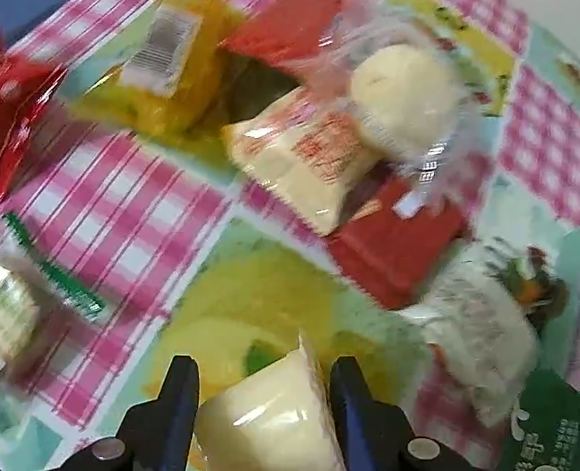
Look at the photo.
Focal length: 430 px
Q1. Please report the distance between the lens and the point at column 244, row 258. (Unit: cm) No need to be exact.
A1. 19 cm

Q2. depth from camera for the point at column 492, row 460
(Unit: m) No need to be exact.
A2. 0.19 m

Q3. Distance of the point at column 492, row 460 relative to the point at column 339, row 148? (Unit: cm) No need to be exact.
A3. 18 cm

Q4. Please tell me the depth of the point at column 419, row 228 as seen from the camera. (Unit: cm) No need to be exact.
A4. 19 cm

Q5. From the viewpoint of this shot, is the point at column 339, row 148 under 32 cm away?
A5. yes

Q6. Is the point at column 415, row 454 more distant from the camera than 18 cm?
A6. no

